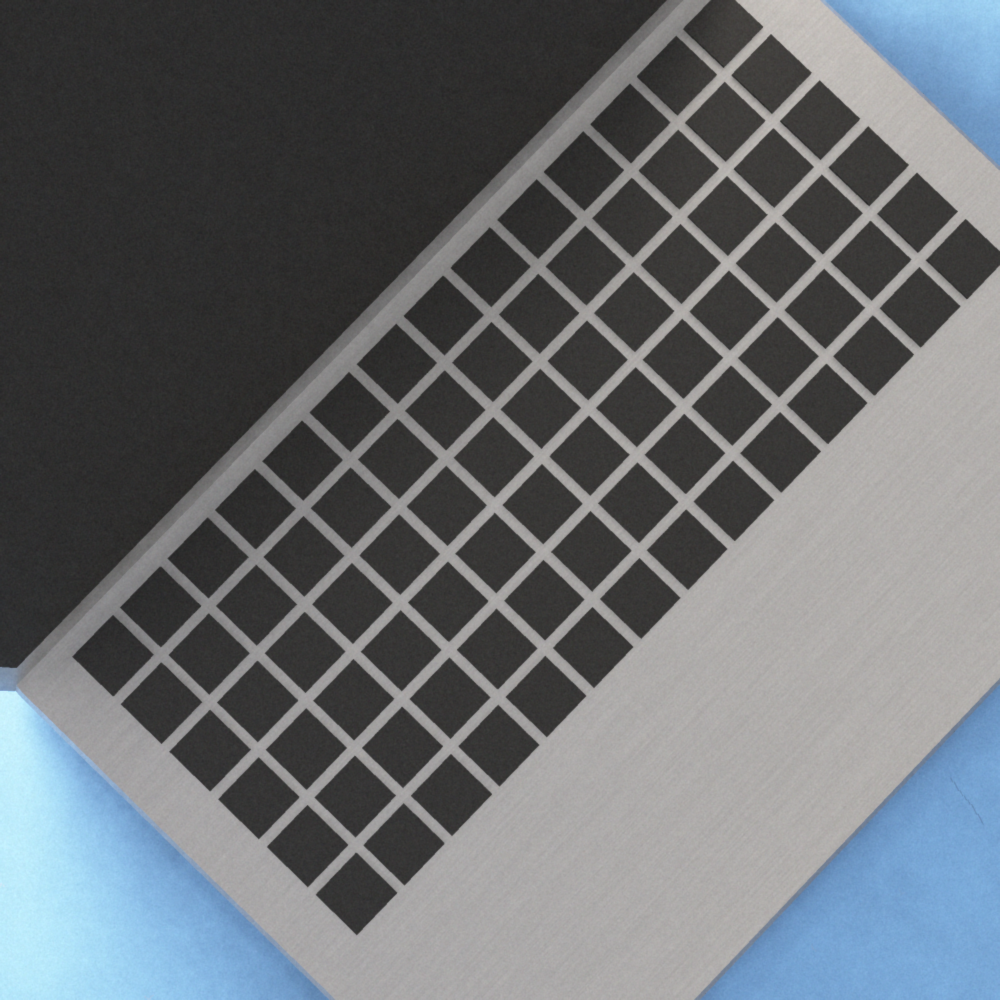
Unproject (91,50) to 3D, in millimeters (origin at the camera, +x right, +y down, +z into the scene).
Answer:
(-65, -71, 182)

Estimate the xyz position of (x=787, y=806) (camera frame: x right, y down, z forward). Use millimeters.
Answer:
(80, 86, 321)

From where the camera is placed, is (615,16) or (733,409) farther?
(733,409)

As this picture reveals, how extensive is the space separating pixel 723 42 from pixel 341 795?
9.36 inches

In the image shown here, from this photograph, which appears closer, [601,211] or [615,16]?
[615,16]

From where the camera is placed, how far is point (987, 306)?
1.065 ft

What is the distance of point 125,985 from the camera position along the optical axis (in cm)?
33.1

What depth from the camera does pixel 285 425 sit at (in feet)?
1.061

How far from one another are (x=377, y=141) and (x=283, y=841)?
0.619 feet

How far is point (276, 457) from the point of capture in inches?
12.69

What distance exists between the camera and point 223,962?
1.087 feet

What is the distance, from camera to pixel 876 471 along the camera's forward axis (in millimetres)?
323

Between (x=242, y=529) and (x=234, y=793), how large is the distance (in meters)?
0.074

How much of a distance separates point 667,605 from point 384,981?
13.1 cm

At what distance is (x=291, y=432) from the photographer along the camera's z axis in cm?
32.2

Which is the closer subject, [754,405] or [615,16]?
[615,16]

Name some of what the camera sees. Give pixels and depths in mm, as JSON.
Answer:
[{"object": "laptop", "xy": [494, 462], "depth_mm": 322}]

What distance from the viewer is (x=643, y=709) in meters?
0.321
